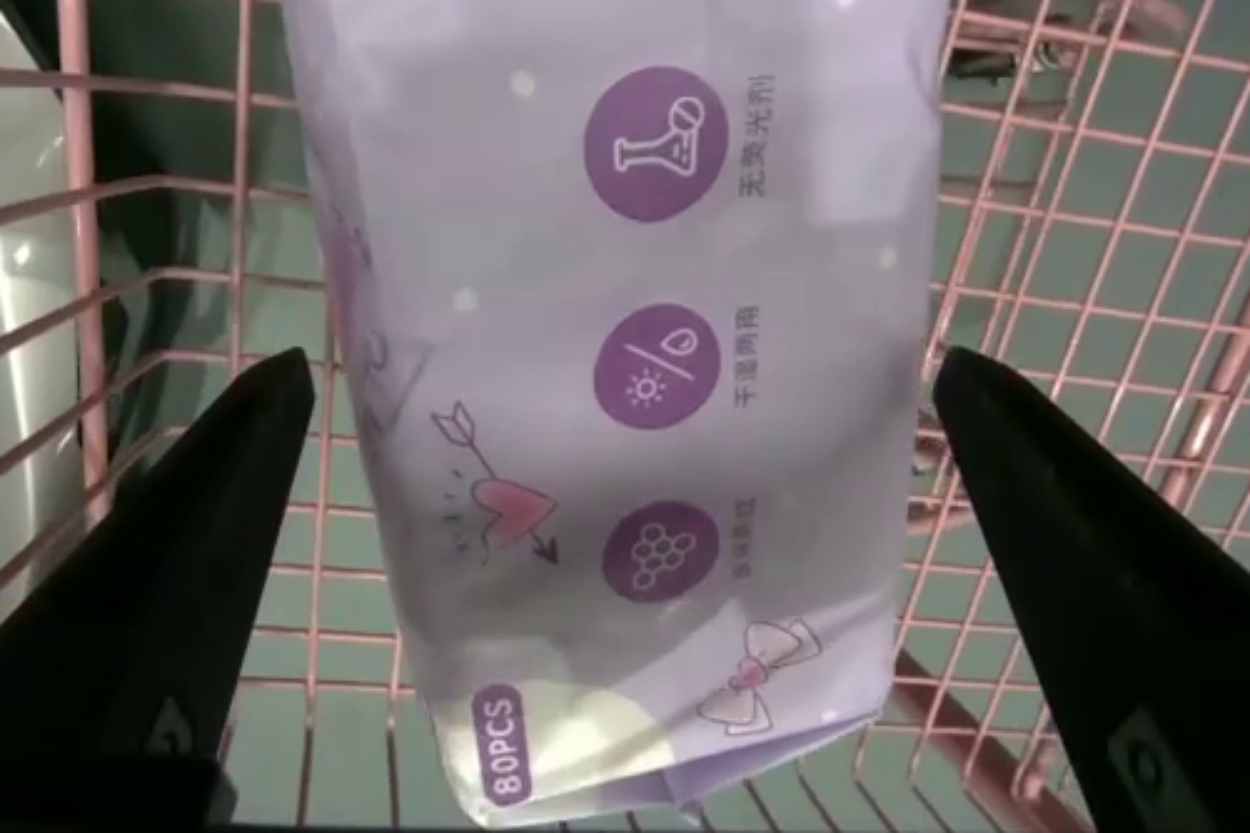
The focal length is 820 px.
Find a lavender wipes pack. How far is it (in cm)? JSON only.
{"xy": [632, 532], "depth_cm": 12.8}
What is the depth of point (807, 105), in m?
0.110
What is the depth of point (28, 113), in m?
0.531
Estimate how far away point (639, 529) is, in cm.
12.8
